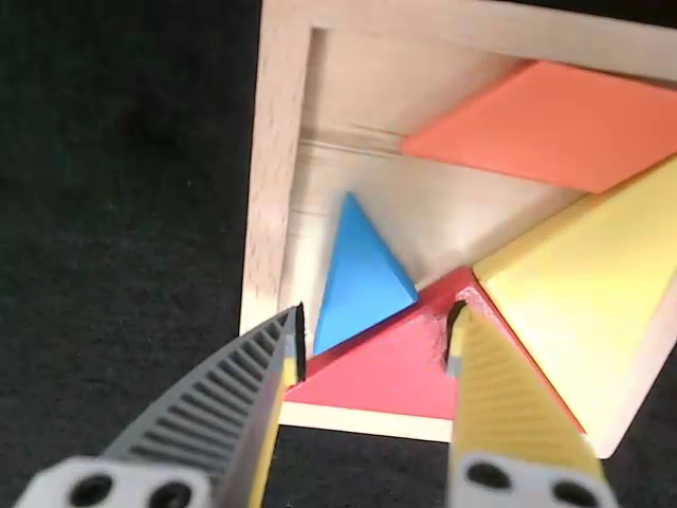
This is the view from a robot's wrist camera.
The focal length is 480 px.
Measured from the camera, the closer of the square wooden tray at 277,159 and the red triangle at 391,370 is the square wooden tray.
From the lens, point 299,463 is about 162 mm away.
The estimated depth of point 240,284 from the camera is 135 mm.
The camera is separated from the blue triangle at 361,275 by 124 mm.
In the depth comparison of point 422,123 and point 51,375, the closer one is point 422,123.
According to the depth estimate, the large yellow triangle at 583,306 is 125 mm from the camera.
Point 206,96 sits 113 mm from the camera.
